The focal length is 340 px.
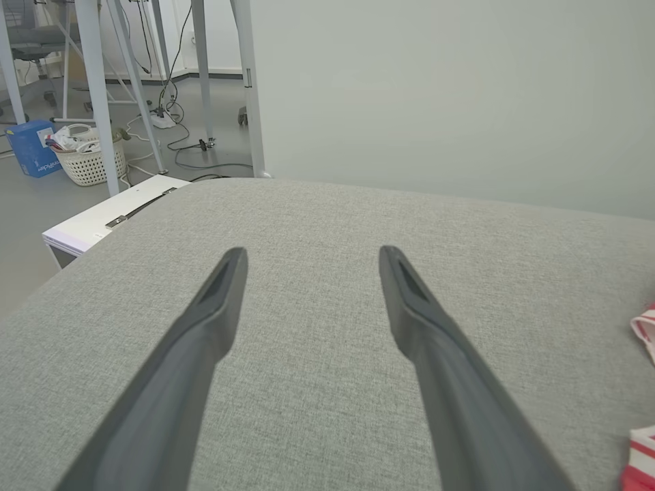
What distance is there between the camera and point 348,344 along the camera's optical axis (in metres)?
0.223

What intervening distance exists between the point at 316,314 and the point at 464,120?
1.551ft

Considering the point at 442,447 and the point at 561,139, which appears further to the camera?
the point at 561,139

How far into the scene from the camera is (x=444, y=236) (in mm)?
326

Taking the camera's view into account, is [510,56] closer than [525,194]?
Yes

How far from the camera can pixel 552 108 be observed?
0.520m

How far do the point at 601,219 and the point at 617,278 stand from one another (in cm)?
12.3

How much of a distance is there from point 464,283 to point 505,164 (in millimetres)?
408

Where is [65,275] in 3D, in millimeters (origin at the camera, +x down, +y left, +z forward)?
(30, 250, 296)

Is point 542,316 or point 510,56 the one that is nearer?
point 542,316

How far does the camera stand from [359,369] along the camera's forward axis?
0.690ft

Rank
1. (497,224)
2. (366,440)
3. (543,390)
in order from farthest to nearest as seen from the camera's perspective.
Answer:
(497,224), (543,390), (366,440)

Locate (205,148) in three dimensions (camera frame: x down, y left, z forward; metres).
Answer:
(-0.459, 0.575, 1.506)

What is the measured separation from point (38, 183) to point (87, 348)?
4.742 ft

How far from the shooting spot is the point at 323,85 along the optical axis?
1.925ft

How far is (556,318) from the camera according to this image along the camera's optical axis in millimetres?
245

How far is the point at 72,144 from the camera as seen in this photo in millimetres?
1109

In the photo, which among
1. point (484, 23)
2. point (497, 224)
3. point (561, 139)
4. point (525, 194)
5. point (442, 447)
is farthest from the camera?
point (525, 194)

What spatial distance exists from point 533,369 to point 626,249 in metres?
0.196

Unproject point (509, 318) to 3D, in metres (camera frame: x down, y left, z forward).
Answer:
(0.051, -0.127, 0.243)

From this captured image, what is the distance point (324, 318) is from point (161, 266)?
0.525 feet

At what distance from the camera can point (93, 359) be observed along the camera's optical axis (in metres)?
0.212

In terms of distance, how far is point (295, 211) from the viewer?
363 mm
